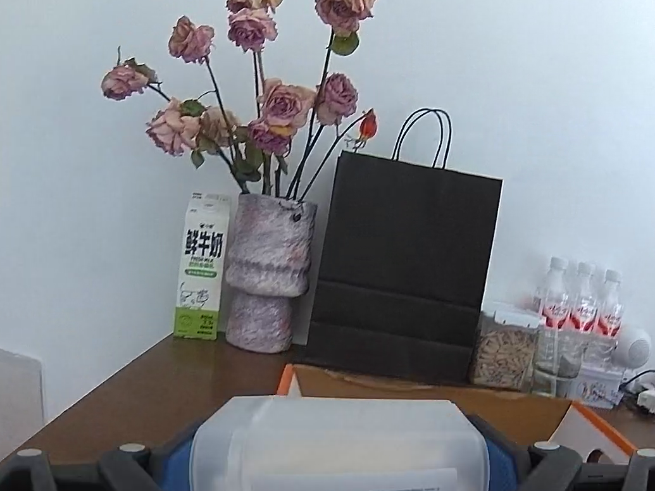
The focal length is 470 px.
Question: Taking x to grow rightward, would the offset dx = x_centre - x_object for the milk carton @ (205, 226) be negative or positive?
Answer: Positive

Question: If the robot turned its wrist camera as little as possible so that the milk carton @ (205, 226) ended up dead centre, would it turn left or right?
Answer: Left

